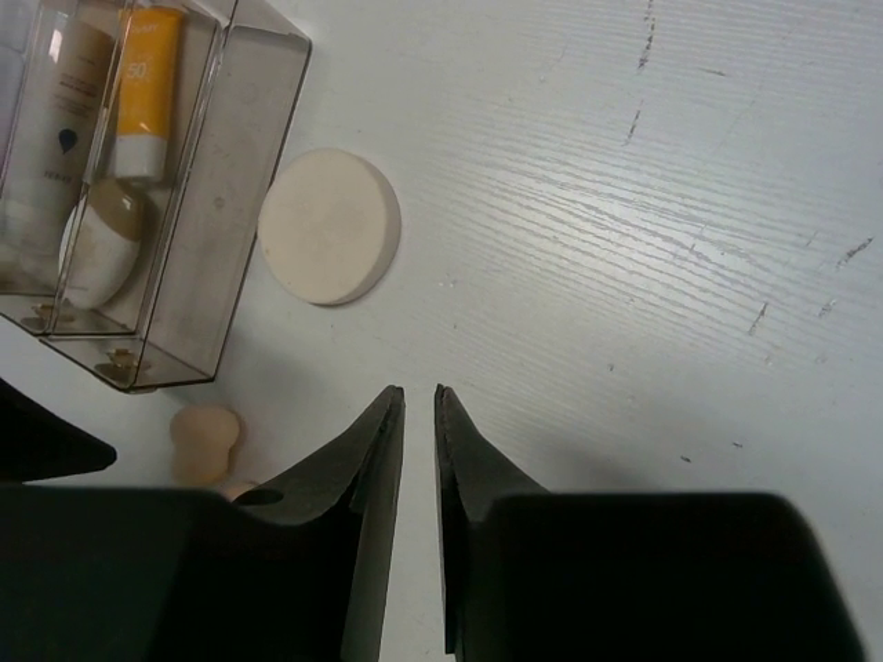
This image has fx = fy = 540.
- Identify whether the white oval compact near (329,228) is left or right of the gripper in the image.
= left
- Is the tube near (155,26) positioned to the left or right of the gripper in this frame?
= left
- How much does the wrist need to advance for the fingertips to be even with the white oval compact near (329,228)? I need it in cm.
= 15.7
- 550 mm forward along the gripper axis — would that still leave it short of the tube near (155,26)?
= nope
